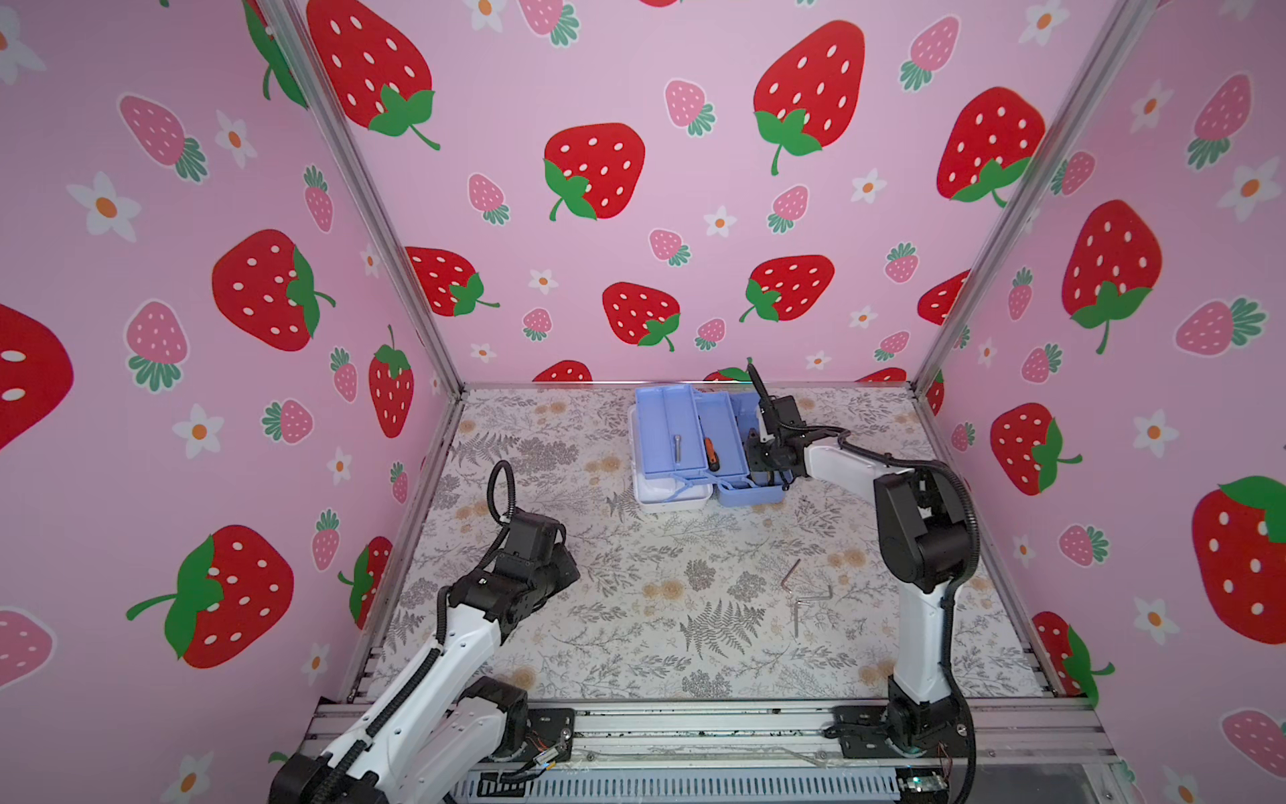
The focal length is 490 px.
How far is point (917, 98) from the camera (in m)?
0.80
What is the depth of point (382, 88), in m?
0.79
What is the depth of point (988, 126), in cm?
81.8
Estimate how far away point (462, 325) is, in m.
1.15
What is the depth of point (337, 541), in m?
0.83
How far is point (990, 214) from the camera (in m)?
0.94
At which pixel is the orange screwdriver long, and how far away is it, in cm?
(711, 451), 100.0 cm
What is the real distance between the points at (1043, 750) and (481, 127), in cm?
133.7
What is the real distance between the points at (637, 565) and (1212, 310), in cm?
89.7
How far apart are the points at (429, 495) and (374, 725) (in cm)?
68.7
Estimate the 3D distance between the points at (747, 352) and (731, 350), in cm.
4.3
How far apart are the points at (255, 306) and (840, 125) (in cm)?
93.7
